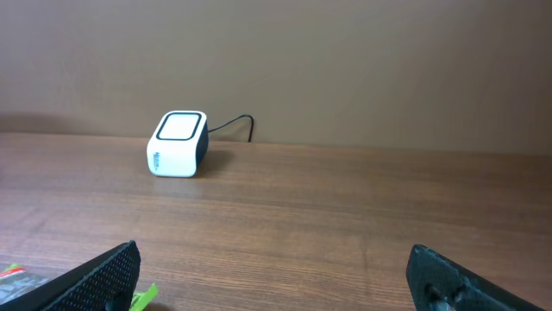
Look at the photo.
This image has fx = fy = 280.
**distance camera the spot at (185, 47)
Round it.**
57 cm

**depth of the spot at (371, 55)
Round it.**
54 cm

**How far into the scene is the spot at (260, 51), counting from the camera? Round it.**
56 cm

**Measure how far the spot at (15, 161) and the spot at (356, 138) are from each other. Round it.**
71 cm

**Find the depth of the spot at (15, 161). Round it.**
57 cm

